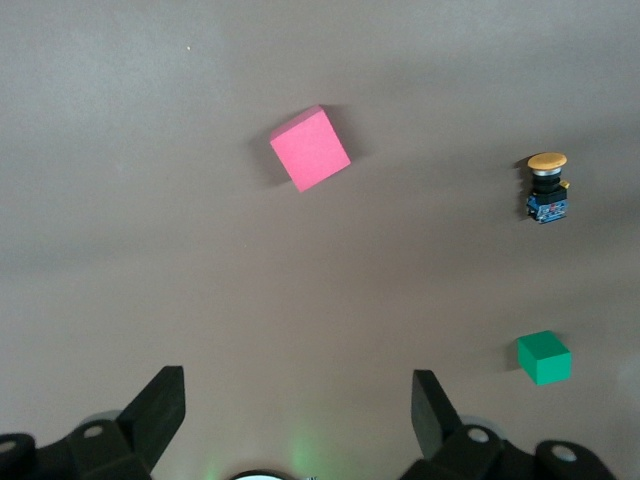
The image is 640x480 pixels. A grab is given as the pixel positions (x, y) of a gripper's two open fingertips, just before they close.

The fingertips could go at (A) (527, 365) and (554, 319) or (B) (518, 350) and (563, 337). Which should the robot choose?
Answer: B

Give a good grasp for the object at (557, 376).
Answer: [[517, 352], [564, 340]]

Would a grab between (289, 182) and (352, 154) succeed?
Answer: Yes

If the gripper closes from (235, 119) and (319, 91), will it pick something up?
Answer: No

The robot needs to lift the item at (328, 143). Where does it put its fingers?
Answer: [[276, 166], [343, 127]]

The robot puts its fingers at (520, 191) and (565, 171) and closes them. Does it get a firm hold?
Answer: Yes

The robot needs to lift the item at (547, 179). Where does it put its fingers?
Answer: [[519, 193], [567, 178]]

